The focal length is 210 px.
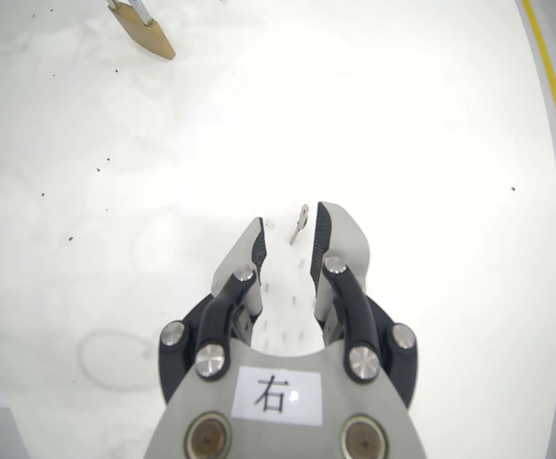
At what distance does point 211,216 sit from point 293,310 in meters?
0.102

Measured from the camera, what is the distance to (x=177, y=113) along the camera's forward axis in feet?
0.547

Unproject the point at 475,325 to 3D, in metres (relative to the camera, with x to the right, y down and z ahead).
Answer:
(0.184, 0.101, 0.176)

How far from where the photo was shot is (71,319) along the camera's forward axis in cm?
16.0

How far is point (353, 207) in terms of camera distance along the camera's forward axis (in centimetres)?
17.2

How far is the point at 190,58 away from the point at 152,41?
30 millimetres

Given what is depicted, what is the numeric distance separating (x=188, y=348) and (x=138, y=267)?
13.3 cm

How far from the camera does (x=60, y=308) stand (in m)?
0.160

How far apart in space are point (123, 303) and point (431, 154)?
294 millimetres

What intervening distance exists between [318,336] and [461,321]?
0.134 metres

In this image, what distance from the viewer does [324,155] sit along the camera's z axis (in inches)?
6.76

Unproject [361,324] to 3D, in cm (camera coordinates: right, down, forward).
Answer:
(2.6, 3.3, 6.2)

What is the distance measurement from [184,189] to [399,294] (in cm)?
20.1

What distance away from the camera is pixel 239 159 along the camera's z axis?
0.168 meters

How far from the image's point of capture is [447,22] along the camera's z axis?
18.0 centimetres

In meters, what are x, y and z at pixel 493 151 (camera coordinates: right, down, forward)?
(0.203, -0.062, 0.179)

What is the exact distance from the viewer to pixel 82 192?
0.162 m

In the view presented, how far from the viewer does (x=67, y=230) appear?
0.530 feet
